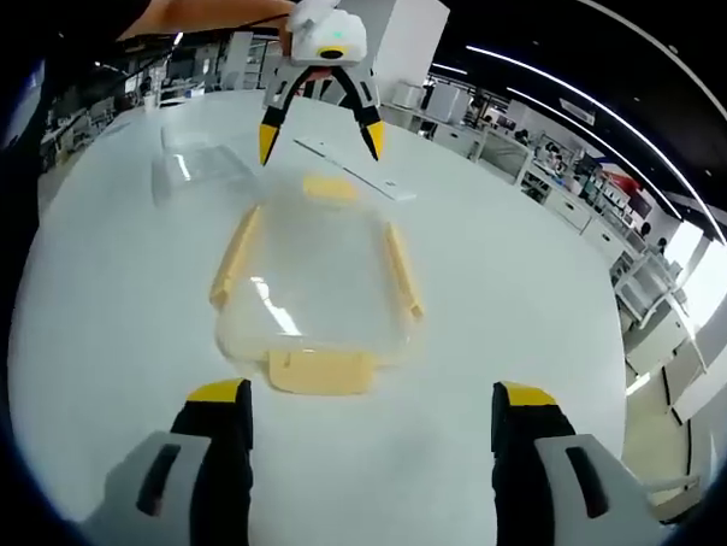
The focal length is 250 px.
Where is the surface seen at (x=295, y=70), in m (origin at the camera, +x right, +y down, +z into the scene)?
(-0.073, -0.213, 0.197)

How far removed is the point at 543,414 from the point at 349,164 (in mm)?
449

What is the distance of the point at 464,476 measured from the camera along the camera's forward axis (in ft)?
0.366

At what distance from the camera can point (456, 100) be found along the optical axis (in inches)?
75.27

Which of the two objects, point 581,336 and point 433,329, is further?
point 581,336

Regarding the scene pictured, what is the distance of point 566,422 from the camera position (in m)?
0.060

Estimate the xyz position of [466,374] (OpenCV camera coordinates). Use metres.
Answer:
(0.078, 0.077, 0.171)

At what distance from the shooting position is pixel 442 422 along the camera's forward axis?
14.0 centimetres

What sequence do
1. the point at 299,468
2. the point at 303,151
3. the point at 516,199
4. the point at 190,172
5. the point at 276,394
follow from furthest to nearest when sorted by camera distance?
1. the point at 516,199
2. the point at 303,151
3. the point at 190,172
4. the point at 276,394
5. the point at 299,468

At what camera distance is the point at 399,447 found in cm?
12.4

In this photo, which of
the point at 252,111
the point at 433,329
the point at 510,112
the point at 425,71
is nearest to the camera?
the point at 433,329

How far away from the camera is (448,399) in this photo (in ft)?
0.503

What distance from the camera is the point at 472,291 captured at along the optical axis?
0.810 ft

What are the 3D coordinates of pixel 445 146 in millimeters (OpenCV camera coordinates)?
(771, -1199, 2102)

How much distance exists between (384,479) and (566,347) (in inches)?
9.78

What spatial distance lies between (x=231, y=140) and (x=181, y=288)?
1.370 feet

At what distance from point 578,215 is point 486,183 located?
1625 millimetres

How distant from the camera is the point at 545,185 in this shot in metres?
1.712

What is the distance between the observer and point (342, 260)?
23.3 cm

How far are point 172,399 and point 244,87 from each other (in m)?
6.909

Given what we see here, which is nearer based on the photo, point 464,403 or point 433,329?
point 464,403

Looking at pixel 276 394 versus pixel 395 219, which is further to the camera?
pixel 395 219

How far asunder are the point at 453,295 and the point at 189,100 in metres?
1.637
